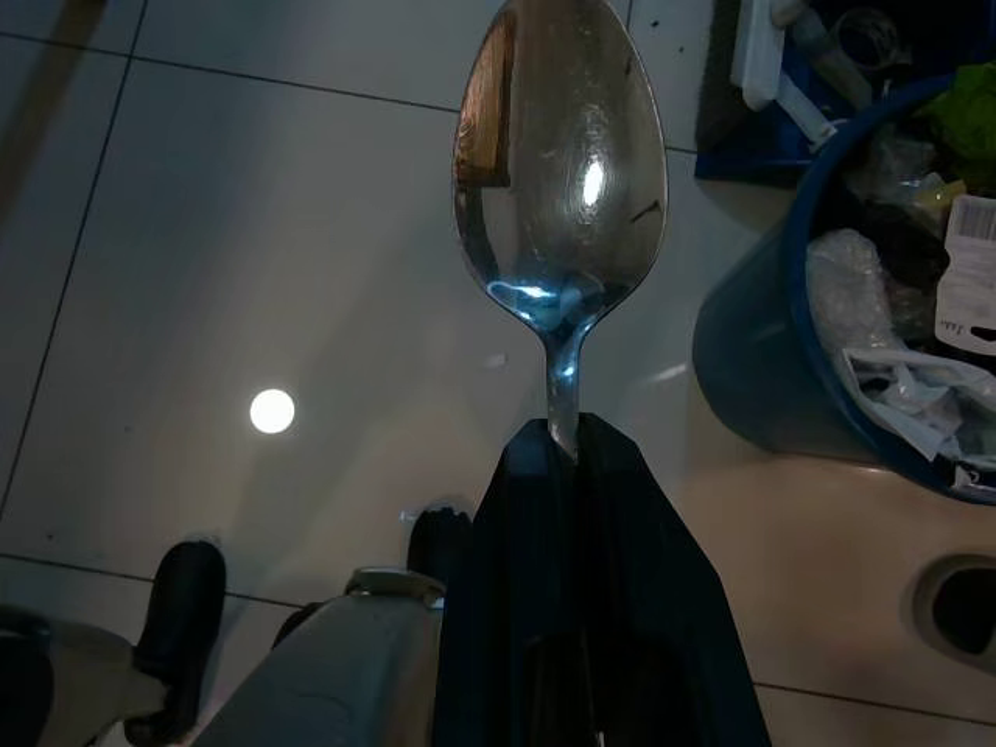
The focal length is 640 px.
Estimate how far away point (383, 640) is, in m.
0.235
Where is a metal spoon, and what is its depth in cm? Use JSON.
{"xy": [564, 157], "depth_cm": 11.3}
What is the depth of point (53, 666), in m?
0.378
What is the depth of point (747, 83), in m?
0.642
